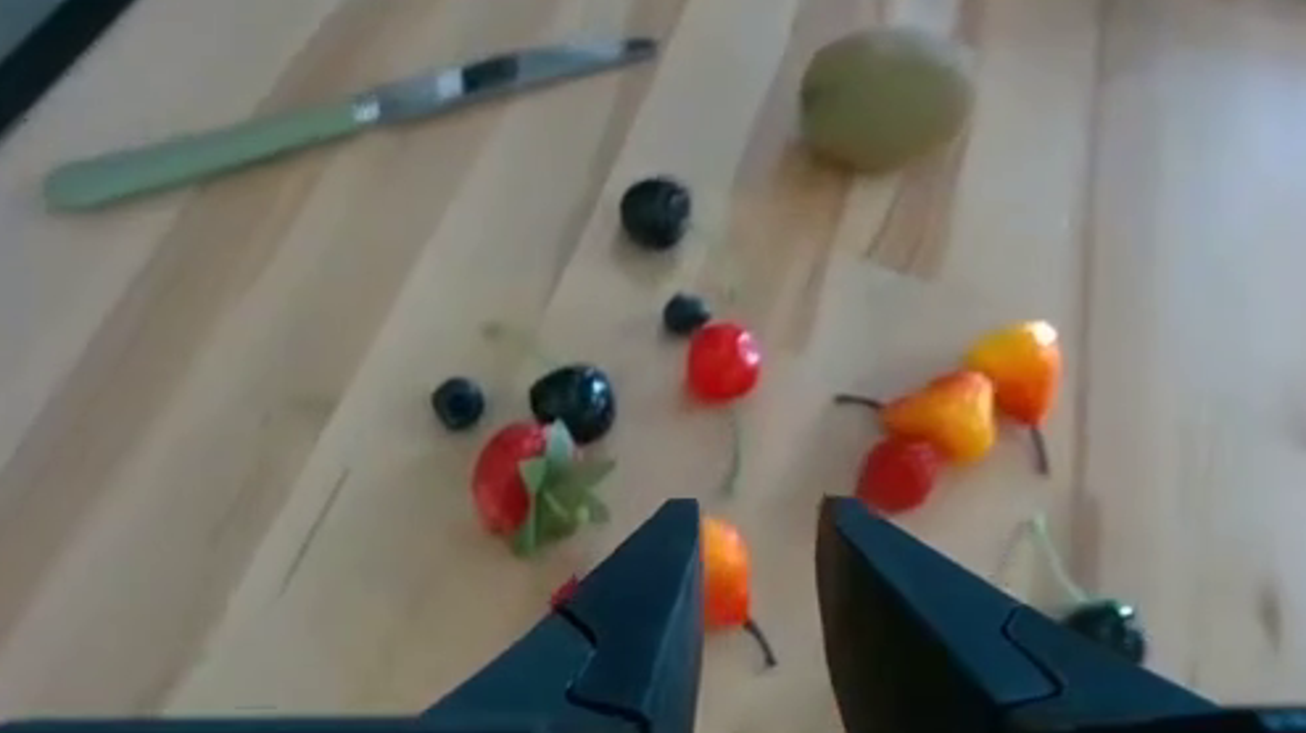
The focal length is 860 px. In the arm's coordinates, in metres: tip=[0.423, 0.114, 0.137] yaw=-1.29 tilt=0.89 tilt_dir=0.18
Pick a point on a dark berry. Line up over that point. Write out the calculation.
Dark berry: pixel (655, 209)
Going straight down, the gripper lands at: (667, 728)
Error right in the image ≈ -0.009 m
Error up in the image ≈ 0.162 m
Image right, in the arm's axes = (cos(yaw), sin(yaw)) = (cos(-1.29), sin(-1.29)) = (0.277, -0.961)
Image up, in the arm's axes = (-sin(yaw), cos(yaw)) = (0.961, 0.277)
Move = error right * image right + error up * image up = -0.009 * (0.277, -0.961) + 0.162 * (0.961, 0.277) = (0.153, 0.054) m
Target = tip + move = (0.423, 0.114) + (0.153, 0.054) = (0.576, 0.168) m
Distance to move = sqrt(0.153^2 + 0.054^2) = 0.162 m
Lined up before moving (within 0.02 m)? 0.162 >= 0.02, so no
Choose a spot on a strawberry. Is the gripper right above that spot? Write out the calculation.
Strawberry: pixel (536, 478)
Going straight down, the gripper lands at: (667, 728)
Error right in the image ≈ -0.038 m
Error up in the image ≈ 0.056 m
Image right, in the arm's axes = (cos(yaw), sin(yaw)) = (cos(-1.29), sin(-1.29)) = (0.277, -0.961)
Image up, in the arm's axes = (-sin(yaw), cos(yaw)) = (0.961, 0.277)
Move = error right * image right + error up * image up = -0.038 * (0.277, -0.961) + 0.056 * (0.961, 0.277) = (0.043, 0.052) m
Target = tip + move = (0.423, 0.114) + (0.043, 0.052) = (0.466, 0.166) m
Distance to move = sqrt(0.043^2 + 0.052^2) = 0.067 m
Lined up (within 0.02 m)? 0.067 >= 0.02, so no
